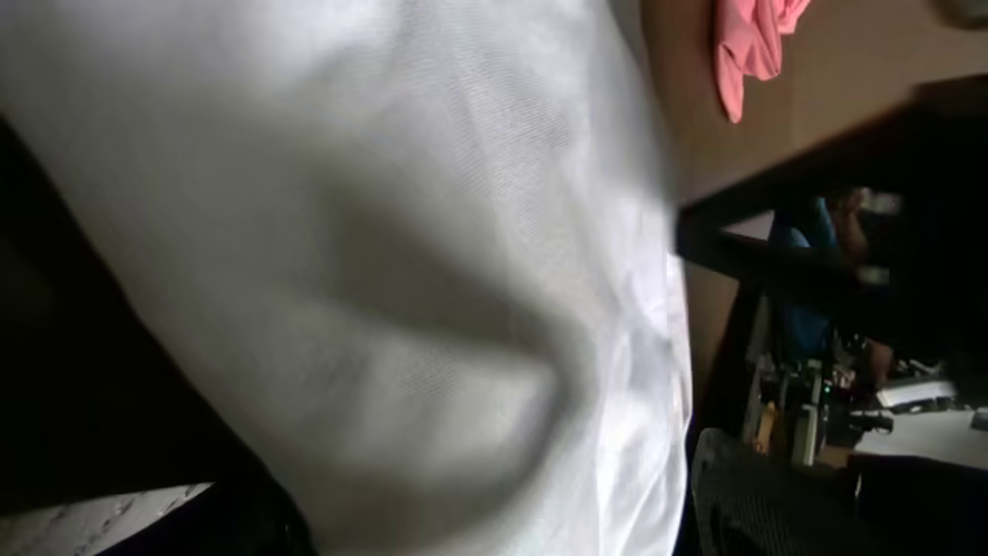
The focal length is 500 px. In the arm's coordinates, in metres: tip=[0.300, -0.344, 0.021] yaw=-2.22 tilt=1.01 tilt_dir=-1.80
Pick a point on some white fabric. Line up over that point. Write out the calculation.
White fabric: at (362, 183)
Spot straight below the gripper: (407, 428)
Error right in the image ≈ -0.006 m
Error up in the image ≈ 0.052 m
Image right, in the arm's axes = (cos(yaw), sin(yaw)) = (cos(-2.22), sin(-2.22)) = (-0.605, -0.797)
Image up, in the arm's axes = (-sin(yaw), cos(yaw)) = (0.797, -0.605)
Move = error right × image right + error up × image up = -0.006 × (-0.605, -0.797) + 0.052 × (0.797, -0.605) = (0.045, -0.027) m
New position = tip + move = (0.300, -0.344) + (0.045, -0.027) = (0.345, -0.371) m
Length of the move = √(0.045² + (-0.027)²) = 0.052 m
Lined up before moving (within 0.02 m)? 0.052 ≥ 0.02, so no
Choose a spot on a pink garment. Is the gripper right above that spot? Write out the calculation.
Pink garment: at (757, 22)
Spot straight below the gripper: (407, 428)
Error right in the image ≈ 0.301 m
Error up in the image ≈ 0.179 m
Image right, in the arm's axes = (cos(yaw), sin(yaw)) = (cos(-2.22), sin(-2.22)) = (-0.605, -0.797)
Image up, in the arm's axes = (-sin(yaw), cos(yaw)) = (0.797, -0.605)
Move = error right × image right + error up × image up = 0.301 × (-0.605, -0.797) + 0.179 × (0.797, -0.605) = (-0.039, -0.348) m
New position = tip + move = (0.300, -0.344) + (-0.039, -0.348) = (0.261, -0.692) m
Length of the move = √((-0.039)² + (-0.348)²) = 0.350 m
Lined up (within 0.02 m)? 0.350 ≥ 0.02, so no
